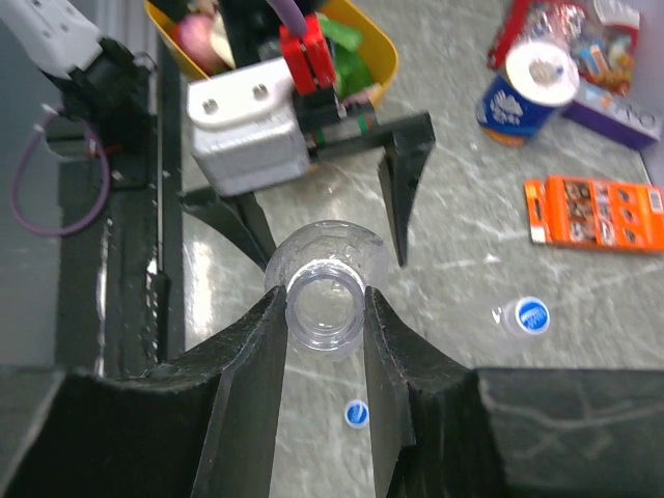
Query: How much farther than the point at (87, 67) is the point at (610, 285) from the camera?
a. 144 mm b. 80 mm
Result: a. 144 mm
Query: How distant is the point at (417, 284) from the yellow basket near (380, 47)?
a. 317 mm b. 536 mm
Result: a. 317 mm
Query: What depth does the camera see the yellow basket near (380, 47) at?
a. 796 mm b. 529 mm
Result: b. 529 mm
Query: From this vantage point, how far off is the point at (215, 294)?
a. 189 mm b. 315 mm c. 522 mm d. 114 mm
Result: c. 522 mm
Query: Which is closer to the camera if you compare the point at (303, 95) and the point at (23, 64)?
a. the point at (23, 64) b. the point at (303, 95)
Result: b. the point at (303, 95)
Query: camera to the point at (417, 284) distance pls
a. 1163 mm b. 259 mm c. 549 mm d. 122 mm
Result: c. 549 mm
